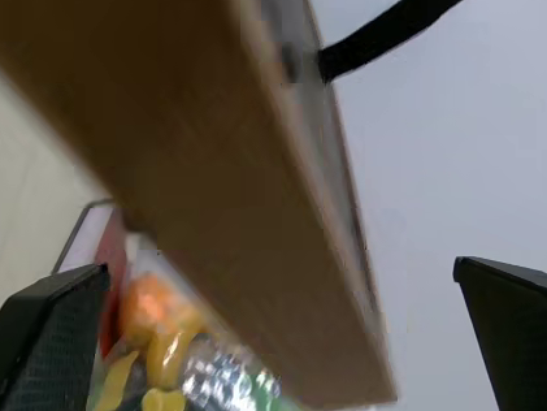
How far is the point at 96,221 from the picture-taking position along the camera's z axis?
1.467 feet

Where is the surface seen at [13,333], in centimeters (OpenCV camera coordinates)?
(-3.5, 1.7, 6.6)

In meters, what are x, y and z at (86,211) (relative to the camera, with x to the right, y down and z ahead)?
(-0.176, 0.006, 0.471)

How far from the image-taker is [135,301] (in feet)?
1.439

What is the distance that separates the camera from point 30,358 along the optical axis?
0.063m

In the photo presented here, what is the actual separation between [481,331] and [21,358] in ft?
0.265

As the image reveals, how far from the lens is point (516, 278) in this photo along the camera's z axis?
88mm

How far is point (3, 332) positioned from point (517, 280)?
0.080 metres

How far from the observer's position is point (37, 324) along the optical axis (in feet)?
0.223

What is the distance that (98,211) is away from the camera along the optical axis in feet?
1.528

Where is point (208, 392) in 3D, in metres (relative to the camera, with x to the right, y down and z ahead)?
(-0.054, 0.156, 0.419)

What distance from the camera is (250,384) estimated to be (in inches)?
17.21

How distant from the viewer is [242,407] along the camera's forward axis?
41.9 cm

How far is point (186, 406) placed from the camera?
40.1 cm

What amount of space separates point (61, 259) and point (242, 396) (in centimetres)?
19.0
